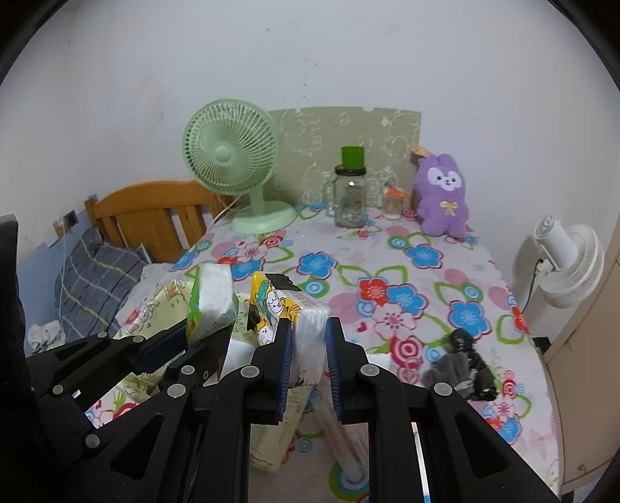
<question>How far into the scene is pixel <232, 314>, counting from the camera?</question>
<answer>5.0 in</answer>
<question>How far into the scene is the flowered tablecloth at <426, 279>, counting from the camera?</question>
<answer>15.2 in</answer>
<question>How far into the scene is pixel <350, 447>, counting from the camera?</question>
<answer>7.5 in</answer>
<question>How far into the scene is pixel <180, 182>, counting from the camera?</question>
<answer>27.4 in</answer>
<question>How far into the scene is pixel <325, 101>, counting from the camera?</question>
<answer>19.9 in</answer>
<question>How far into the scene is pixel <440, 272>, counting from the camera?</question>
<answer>15.7 in</answer>
